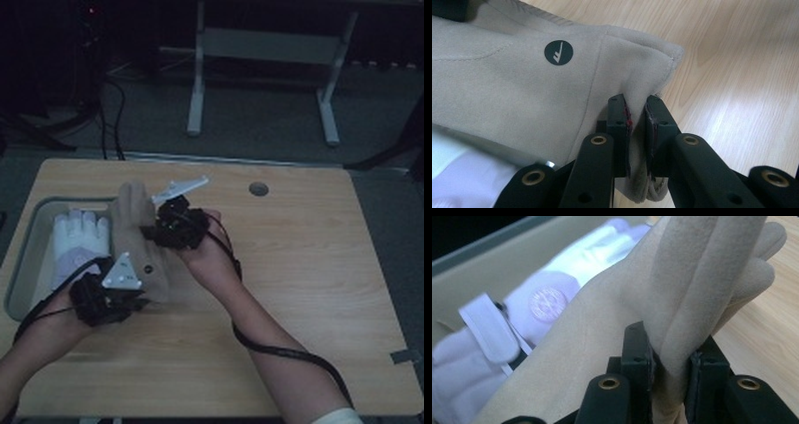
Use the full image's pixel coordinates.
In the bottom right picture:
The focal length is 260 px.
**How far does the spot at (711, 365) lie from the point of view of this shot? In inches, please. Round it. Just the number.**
3

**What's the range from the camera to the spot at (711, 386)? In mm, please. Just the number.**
73

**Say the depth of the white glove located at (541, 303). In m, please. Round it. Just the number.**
0.22

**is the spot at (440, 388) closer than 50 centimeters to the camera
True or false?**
True

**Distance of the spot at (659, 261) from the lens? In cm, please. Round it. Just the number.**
8

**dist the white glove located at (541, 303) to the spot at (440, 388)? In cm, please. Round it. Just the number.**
10

